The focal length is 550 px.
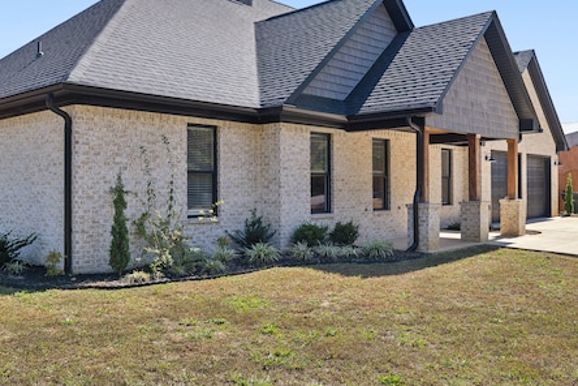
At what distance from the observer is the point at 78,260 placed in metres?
10.0

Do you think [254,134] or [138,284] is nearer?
[138,284]

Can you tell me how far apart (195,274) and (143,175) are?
2257mm

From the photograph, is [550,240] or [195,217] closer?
[195,217]

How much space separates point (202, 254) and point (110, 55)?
14.9 feet

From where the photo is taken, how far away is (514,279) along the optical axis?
32.8 ft

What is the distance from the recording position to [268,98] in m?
12.7

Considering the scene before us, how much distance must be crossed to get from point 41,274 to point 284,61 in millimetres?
7803

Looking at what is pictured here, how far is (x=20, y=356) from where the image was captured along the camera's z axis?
17.7ft

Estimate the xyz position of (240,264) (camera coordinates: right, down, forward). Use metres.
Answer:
(-1.01, 1.45, 11.36)

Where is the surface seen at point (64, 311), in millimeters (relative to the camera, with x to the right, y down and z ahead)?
(-2978, 1561, 7249)

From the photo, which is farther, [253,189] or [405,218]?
[405,218]

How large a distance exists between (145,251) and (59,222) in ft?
5.62

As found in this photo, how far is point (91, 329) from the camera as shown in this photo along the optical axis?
6.40m

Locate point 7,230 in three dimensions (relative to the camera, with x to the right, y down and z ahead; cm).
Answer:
(-621, 82, 1192)

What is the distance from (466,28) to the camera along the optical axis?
575 inches

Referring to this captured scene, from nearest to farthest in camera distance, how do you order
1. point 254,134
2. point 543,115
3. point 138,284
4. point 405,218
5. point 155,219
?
point 138,284 → point 155,219 → point 254,134 → point 405,218 → point 543,115

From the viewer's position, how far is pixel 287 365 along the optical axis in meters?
5.39

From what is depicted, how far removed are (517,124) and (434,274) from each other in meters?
8.46

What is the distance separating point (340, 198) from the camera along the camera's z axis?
14284 millimetres

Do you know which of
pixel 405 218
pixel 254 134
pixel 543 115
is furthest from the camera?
pixel 543 115

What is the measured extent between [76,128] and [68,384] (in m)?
6.17

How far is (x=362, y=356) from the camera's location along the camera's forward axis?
18.6 ft
